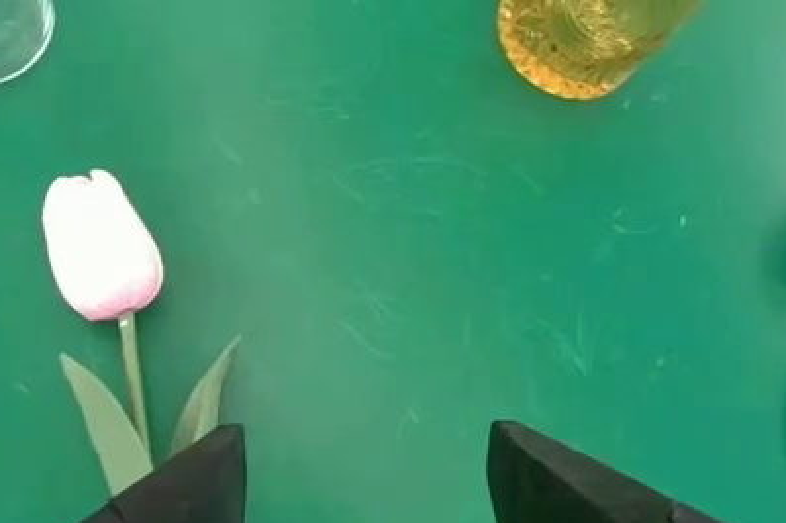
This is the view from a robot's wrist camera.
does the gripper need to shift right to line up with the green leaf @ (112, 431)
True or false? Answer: false
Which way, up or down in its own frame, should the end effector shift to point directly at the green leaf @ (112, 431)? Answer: down
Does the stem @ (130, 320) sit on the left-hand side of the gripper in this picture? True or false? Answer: true
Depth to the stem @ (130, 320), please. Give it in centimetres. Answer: ~21.0cm
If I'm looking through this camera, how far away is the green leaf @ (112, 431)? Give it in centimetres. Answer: ~20.8cm
